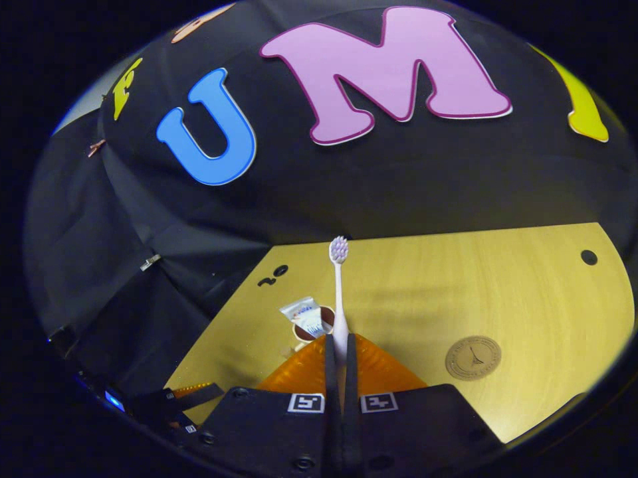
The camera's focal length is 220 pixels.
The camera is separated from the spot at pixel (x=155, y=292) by 29.5 inches.
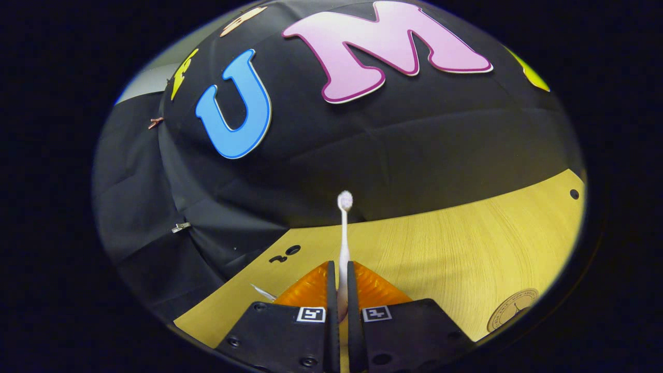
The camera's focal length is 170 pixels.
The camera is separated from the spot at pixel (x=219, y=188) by 21.5 inches.
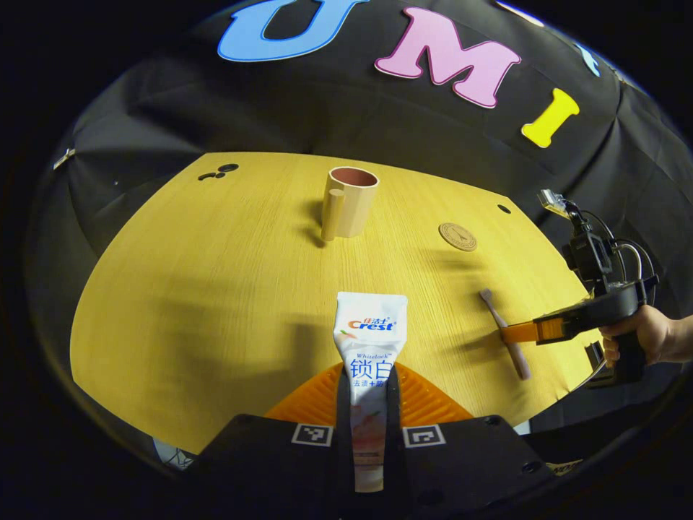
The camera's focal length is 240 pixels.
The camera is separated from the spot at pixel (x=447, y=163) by 23.9 inches.
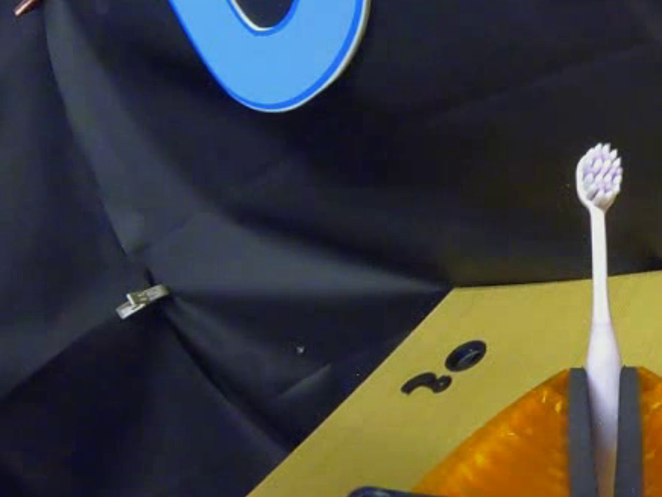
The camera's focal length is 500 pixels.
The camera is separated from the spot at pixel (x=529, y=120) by 12.9 inches.
